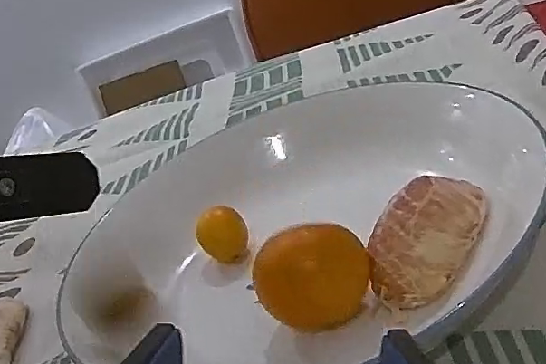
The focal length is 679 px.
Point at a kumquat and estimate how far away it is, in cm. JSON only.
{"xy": [221, 233], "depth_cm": 30.4}
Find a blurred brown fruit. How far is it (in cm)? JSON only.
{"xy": [115, 301], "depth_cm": 28.3}
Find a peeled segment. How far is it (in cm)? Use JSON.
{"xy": [429, 240], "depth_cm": 24.8}
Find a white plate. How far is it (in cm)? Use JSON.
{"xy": [520, 134], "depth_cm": 26.0}
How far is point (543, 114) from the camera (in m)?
0.31
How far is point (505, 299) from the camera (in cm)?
23.1
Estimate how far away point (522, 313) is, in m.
0.22
